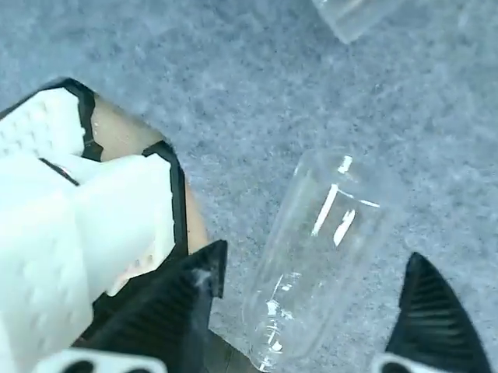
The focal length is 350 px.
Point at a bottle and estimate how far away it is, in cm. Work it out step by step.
Position in the image: (336, 215)
Edge pixels: (265, 245), (357, 281)
Apparent span = √((357 - 265)² + (281 - 245)²) = 99 px
True span ≈ 4.8 cm
Distance from the camera = focal length · true span / apparent span = 350 · 4.8 / 99 = 17.0 cm
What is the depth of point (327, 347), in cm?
19.1
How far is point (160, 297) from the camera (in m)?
0.094
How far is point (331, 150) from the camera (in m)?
0.150
